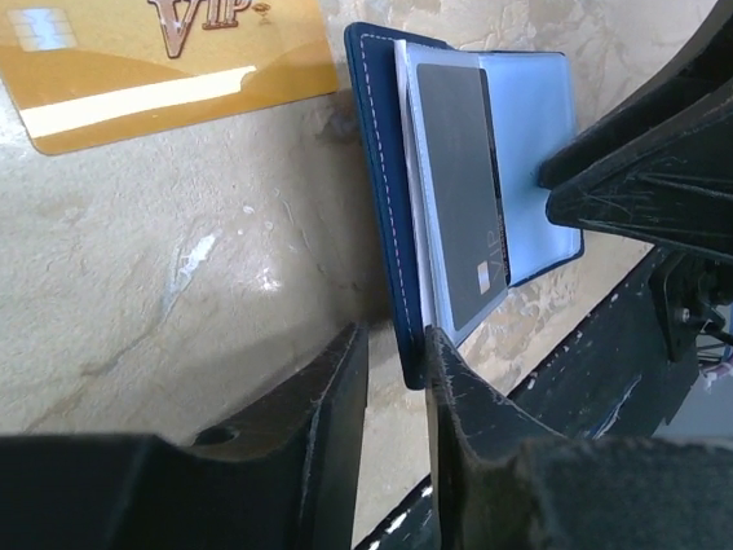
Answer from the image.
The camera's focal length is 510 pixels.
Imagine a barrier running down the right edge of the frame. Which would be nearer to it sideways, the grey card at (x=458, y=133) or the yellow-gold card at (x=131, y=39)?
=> the grey card
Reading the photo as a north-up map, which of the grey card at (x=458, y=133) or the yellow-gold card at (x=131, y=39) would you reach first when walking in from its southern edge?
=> the grey card
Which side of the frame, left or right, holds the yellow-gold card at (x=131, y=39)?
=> left
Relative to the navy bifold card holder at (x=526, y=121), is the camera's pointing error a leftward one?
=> yes
